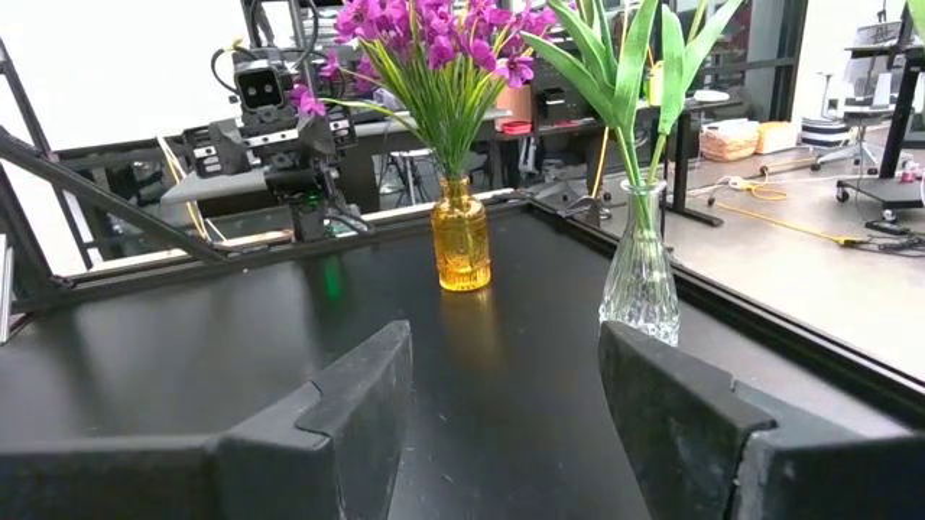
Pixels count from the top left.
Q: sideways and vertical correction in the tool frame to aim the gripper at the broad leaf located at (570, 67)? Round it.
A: 6 centimetres right; 7 centimetres up
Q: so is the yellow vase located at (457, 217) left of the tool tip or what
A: yep
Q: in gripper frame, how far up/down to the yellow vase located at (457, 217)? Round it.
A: 9 centimetres down
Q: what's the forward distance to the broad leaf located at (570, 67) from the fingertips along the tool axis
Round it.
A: 27 centimetres
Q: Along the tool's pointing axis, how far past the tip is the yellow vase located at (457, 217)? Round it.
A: 44 centimetres
